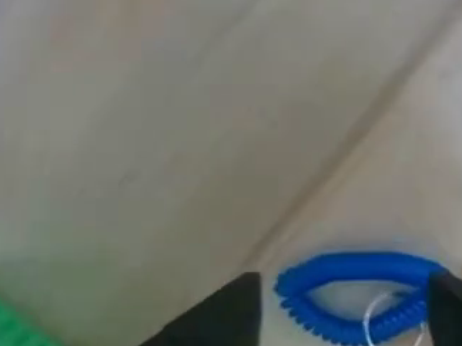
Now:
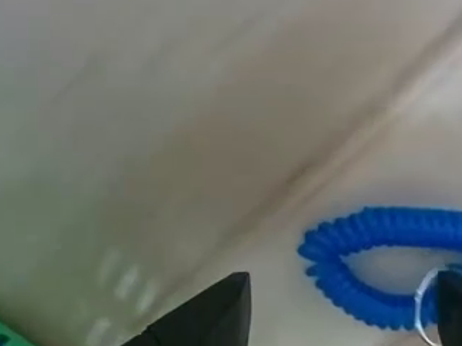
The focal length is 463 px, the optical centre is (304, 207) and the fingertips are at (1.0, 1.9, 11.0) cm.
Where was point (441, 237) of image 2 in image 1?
[382, 271]
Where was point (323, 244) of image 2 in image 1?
[292, 282]
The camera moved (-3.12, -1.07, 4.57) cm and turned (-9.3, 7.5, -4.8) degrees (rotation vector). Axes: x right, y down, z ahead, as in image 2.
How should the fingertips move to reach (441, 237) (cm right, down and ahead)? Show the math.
In image 1: (382, 271)
Lens distortion: small
With the camera's turn undone = (382, 271) rotated by (9.3, -7.5, 4.8) degrees = (318, 199)
Shift in x = 318 - 441 = -123 px
Pixels from centre = 318 - 304 = 14 px
Depth = (focal length * move right - pixels from centre * move ahead) / shift = (463 * (-3.12) - 14 * 4.57) / (-123) = (-1444.56 - 63.98) / (-123) = -1508.54 / (-123) = 12.3 cm
Right of the camera = (x - centre x) * depth / focal length = (441 - 304) * 12.3 / 463 = 3.6 cm
Down from the camera = (y - centre y) * depth / focal length = (237 - 207) * 12.3 / 463 = 0.8 cm
From the fingertips = (right, down, depth) - fingertips = (3.6, 0.8, 12.3) - (1.0, 1.9, 11.0) = (2.6, -1.1, 1.3) cm
Would the fingertips close on that exact spot? no
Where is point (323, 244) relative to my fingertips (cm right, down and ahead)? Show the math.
In image 1: (292, 282)
Lens distortion: small
With the camera's turn undone = (292, 282) rotated by (9.3, -7.5, 4.8) degrees = (228, 203)
Shift in x = 228 - 323 = -95 px
Pixels from centre = 228 - 304 = -76 px
Depth = (focal length * move right - pixels from centre * move ahead) / shift = (463 * (-3.12) - (-76) * 4.57) / (-95) = (-1444.56 - (-347.32)) / (-95) = -1097.24 / (-95) = 11.5 cm
Right of the camera = (x - centre x) * depth / focal length = (323 - 304) * 11.5 / 463 = 0.5 cm
Down from the camera = (y - centre y) * depth / focal length = (244 - 207) * 11.5 / 463 = 0.9 cm
From the fingertips = (right, down, depth) - fingertips = (0.5, 0.9, 11.5) - (1.0, 1.9, 11.0) = (-0.5, -1.0, 0.5) cm
Would the fingertips close on that exact spot? maybe
